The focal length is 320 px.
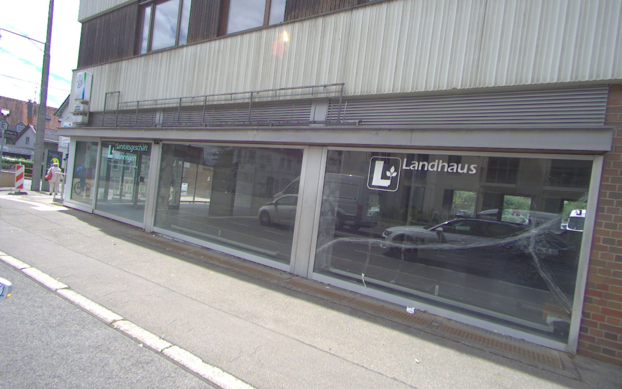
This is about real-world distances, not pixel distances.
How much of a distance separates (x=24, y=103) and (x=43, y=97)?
62936mm

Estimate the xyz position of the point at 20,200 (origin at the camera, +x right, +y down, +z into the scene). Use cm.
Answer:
(-1072, -9, 1175)

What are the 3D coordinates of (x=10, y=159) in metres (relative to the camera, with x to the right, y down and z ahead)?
(-31.87, -4.39, 33.79)

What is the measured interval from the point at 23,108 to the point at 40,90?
61613mm

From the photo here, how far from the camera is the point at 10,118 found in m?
60.6

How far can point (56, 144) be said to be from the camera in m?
42.5

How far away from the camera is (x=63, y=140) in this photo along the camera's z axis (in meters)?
41.9

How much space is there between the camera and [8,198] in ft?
40.4

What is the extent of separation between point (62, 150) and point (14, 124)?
101ft

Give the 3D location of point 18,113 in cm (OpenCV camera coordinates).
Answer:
(-5733, -1691, 6246)

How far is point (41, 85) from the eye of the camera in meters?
19.2

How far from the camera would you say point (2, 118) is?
5987 cm

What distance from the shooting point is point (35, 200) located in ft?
40.0

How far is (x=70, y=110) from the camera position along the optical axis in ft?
137

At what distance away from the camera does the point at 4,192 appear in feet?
53.9
